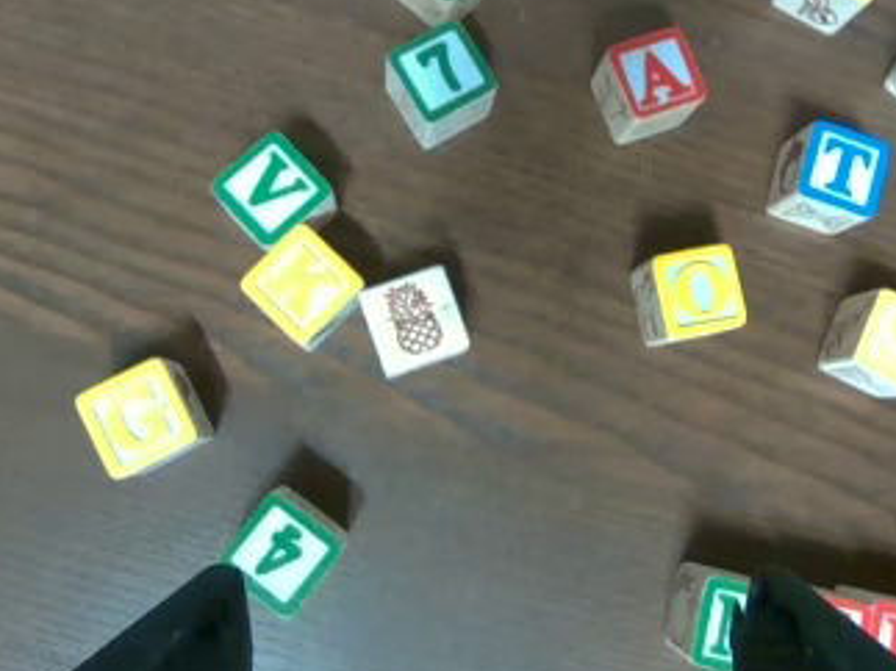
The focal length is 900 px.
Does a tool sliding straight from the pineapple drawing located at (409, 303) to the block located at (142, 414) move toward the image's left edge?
yes
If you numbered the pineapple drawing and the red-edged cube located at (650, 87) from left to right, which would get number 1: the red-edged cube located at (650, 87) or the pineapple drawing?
the pineapple drawing
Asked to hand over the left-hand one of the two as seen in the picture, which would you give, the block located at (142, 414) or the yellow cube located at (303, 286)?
the block
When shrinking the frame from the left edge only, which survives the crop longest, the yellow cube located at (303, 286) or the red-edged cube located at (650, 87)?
the red-edged cube
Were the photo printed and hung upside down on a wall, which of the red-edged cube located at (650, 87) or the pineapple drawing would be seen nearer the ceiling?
the pineapple drawing
